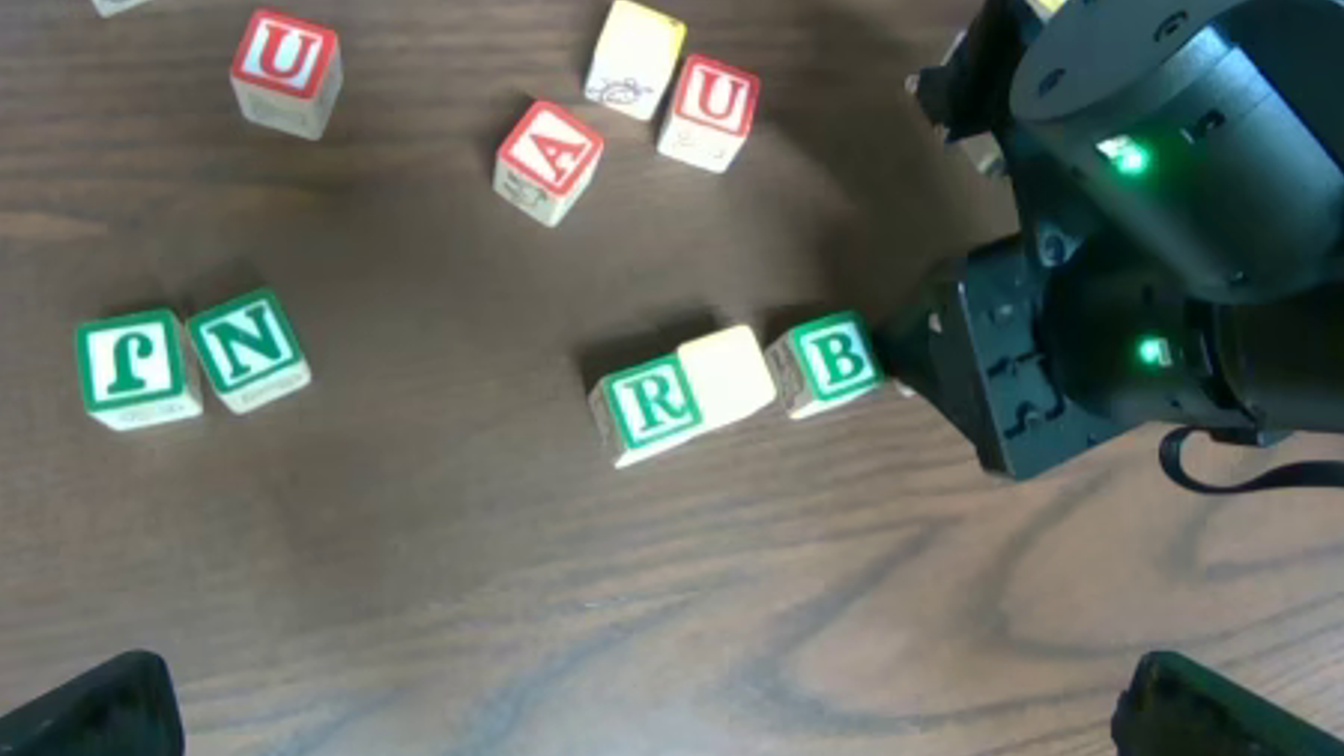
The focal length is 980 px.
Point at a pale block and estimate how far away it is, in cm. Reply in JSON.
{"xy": [643, 37], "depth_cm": 37.6}
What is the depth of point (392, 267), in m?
0.365
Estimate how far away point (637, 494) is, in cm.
36.3
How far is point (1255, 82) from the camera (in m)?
0.162
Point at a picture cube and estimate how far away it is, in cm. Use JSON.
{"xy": [285, 76], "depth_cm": 34.2}
